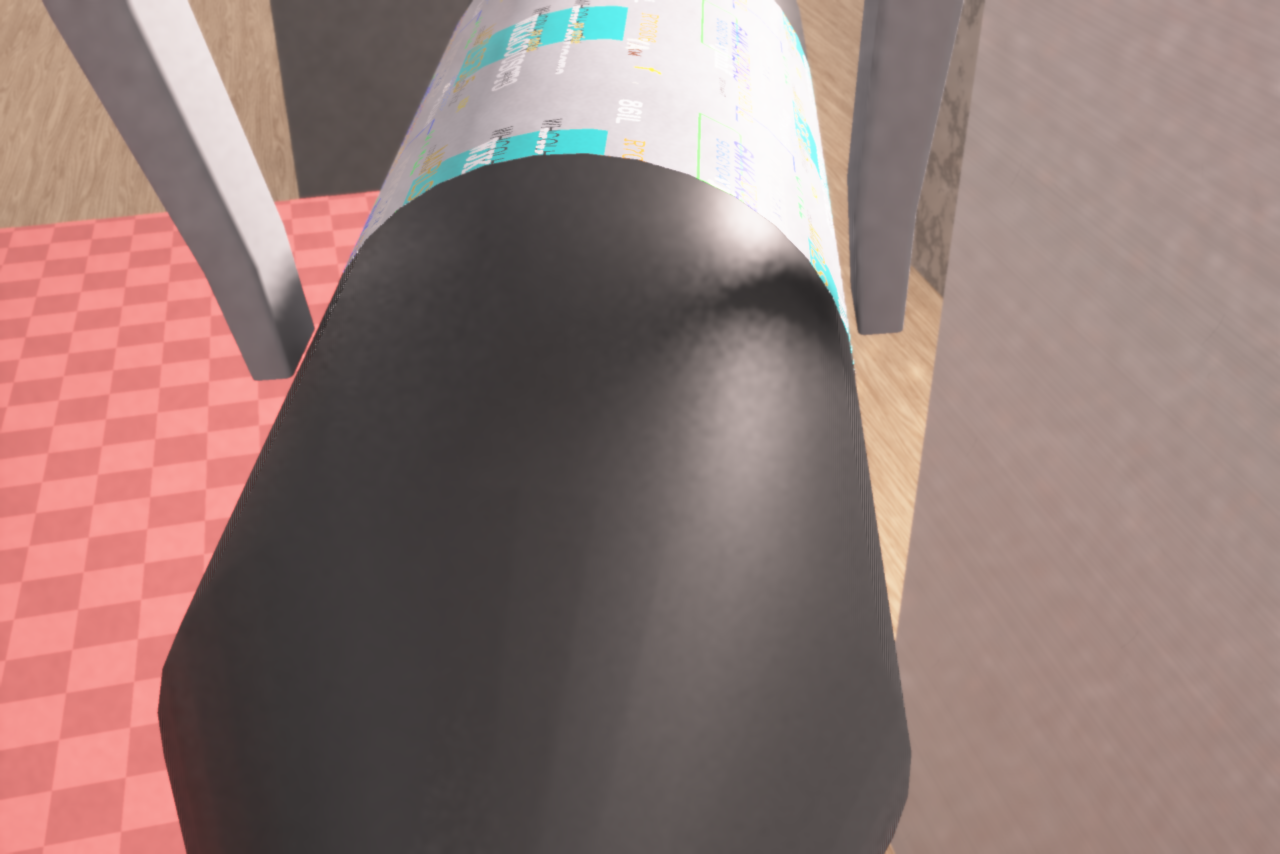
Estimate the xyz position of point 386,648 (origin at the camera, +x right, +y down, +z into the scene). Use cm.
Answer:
(-2.4, 2.1, 12.6)

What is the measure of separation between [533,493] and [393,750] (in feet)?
0.090

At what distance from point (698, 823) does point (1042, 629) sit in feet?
3.133

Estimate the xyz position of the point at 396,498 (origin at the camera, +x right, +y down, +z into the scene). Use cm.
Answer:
(-2.4, 0.7, 13.2)

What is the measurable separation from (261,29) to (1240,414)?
3.563m

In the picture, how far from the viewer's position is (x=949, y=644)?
119.2 centimetres

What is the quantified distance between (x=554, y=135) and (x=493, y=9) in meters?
0.081

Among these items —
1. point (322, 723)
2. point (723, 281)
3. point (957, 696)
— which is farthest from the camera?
point (957, 696)

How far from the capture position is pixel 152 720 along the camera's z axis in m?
0.506

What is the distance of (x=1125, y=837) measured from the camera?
94.3 centimetres

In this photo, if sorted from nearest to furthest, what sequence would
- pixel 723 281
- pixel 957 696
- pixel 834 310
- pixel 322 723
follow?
pixel 322 723
pixel 723 281
pixel 834 310
pixel 957 696

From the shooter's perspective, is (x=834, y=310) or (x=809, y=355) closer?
(x=809, y=355)

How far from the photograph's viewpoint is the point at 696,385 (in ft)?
0.499

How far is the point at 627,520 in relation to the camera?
0.429 ft

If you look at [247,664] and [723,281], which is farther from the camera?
[723,281]

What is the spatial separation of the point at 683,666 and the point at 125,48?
0.378 feet

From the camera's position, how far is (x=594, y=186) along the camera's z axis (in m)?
0.186

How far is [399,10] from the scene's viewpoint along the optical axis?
202.8 centimetres

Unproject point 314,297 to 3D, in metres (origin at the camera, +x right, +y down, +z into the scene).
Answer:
(-0.194, -0.077, 0.793)

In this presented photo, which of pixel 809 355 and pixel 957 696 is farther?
pixel 957 696

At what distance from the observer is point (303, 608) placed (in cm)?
13.1

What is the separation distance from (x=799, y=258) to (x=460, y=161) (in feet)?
0.174

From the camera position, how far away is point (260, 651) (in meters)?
0.133
